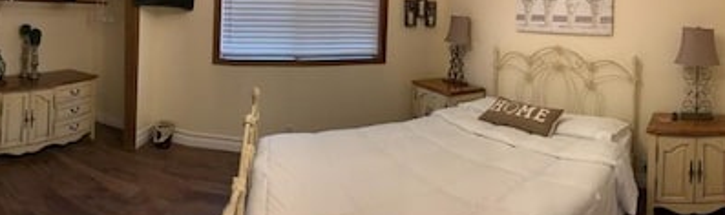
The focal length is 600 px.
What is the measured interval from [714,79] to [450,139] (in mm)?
1844

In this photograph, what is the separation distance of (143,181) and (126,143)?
1.03 m

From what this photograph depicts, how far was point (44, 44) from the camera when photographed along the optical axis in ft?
18.0

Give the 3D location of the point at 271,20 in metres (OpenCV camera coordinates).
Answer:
(-0.76, -0.73, 5.09)

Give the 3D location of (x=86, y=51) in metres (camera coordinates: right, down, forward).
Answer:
(-2.62, -0.53, 5.88)

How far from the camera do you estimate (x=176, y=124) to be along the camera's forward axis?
210 inches

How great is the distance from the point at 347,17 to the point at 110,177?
227cm

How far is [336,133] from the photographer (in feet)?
11.5

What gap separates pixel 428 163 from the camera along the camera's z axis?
9.59 ft

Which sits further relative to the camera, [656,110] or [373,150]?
[656,110]

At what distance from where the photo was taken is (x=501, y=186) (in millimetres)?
2528

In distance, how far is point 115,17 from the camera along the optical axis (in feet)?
18.9

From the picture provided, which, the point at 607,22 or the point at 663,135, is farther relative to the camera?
the point at 607,22

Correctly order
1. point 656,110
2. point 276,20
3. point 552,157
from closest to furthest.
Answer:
point 552,157 → point 656,110 → point 276,20

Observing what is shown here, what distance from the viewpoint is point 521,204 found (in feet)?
7.38

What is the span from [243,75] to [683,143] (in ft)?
11.1

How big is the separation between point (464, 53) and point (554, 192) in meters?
2.92

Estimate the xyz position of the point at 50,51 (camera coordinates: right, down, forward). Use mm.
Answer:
(-2795, -503, 5552)

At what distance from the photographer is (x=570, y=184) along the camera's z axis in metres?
2.57

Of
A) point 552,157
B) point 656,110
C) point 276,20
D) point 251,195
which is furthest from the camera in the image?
point 276,20

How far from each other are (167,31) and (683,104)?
13.2 feet

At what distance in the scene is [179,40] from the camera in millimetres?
5121

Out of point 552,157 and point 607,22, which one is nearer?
point 552,157
